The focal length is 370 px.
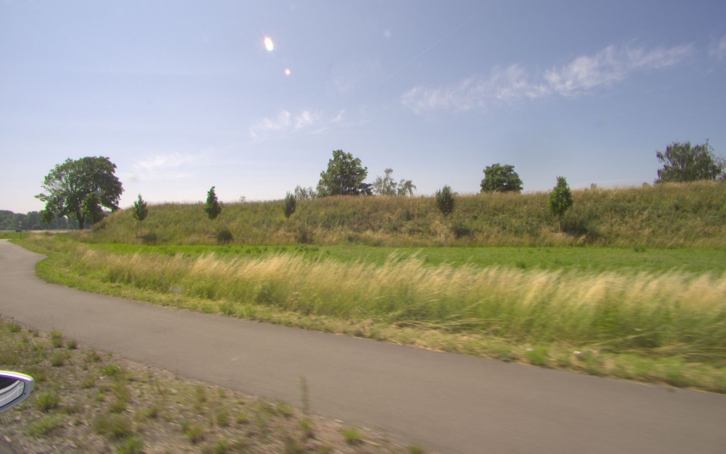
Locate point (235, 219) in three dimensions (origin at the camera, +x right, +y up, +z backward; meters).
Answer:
(-16.82, 0.97, -49.03)

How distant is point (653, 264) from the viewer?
21034 millimetres

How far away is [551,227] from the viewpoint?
38759mm

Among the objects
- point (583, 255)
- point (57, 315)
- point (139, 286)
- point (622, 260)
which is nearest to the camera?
point (57, 315)

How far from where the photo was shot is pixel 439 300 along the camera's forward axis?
7.09 meters

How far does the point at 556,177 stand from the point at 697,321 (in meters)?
36.5

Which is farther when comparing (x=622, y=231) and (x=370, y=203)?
(x=370, y=203)

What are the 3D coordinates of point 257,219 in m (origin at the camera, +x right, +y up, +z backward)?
(-13.38, 0.92, -47.39)

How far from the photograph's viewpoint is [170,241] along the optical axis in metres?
46.6

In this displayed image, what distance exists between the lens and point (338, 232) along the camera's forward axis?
42.8 m

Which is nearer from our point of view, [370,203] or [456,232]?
[456,232]

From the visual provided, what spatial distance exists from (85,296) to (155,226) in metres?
44.6

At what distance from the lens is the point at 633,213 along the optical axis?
38.4 meters

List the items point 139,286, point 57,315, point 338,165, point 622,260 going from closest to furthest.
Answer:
point 57,315, point 139,286, point 622,260, point 338,165

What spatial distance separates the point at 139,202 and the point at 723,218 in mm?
65016

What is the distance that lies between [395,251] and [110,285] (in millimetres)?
24122

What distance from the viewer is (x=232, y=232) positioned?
46.1m

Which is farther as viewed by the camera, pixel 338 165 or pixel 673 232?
pixel 338 165

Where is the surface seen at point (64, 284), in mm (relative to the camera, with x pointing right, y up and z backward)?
(-10385, -1925, -12942)

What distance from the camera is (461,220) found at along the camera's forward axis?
42.0 metres

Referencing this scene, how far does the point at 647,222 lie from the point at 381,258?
29792mm

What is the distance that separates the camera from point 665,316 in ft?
18.4

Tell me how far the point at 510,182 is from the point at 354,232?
1174 inches
